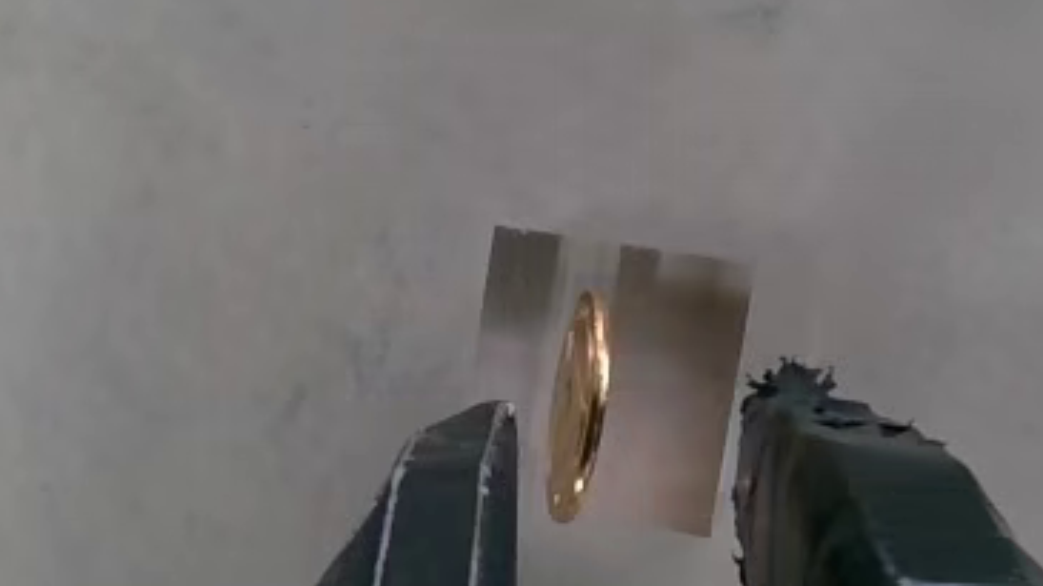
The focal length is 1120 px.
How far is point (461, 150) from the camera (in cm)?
13.4
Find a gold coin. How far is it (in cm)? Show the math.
Pixel: (581, 381)
Edges: (561, 521), (595, 295)
Apparent size = √((595 - 561)² + (521 - 295)²) = 229 px
True size ≈ 2.6 cm
Depth = focal length · true size / apparent size = 1120 · 2.6 / 229 = 12.7 cm
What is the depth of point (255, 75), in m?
0.14
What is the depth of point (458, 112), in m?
0.13
